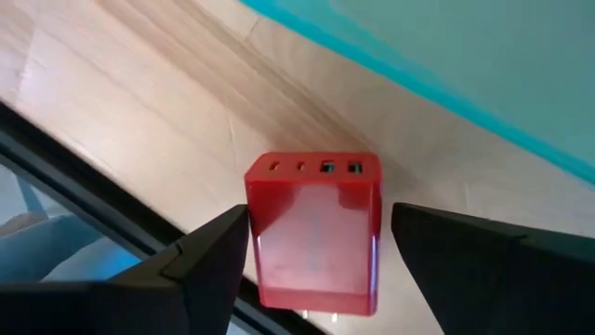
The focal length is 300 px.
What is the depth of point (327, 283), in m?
0.105
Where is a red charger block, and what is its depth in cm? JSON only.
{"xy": [314, 228], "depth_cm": 9.9}
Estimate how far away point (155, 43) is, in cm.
11.1
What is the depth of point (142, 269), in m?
0.062
